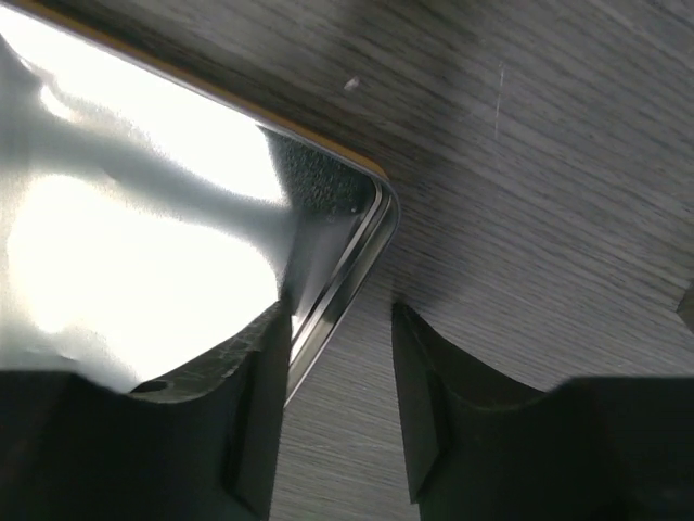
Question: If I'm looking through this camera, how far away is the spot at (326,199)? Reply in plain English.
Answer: The camera is separated from the spot at (326,199) by 12.5 centimeters.

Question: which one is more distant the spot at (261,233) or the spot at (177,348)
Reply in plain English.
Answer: Looking at the spot at (261,233) and the spot at (177,348), the one further back is the spot at (177,348).

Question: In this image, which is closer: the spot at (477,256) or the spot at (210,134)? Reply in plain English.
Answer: From the camera's viewpoint, the closer of the spot at (477,256) and the spot at (210,134) is the spot at (210,134).

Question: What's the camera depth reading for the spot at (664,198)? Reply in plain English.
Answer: The camera sees the spot at (664,198) at a depth of 12.1 centimeters.

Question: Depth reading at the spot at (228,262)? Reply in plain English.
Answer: The camera sees the spot at (228,262) at a depth of 14.0 centimeters.

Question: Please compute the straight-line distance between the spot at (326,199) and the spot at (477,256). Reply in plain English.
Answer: The direct distance between the spot at (326,199) and the spot at (477,256) works out to 5.1 centimeters.

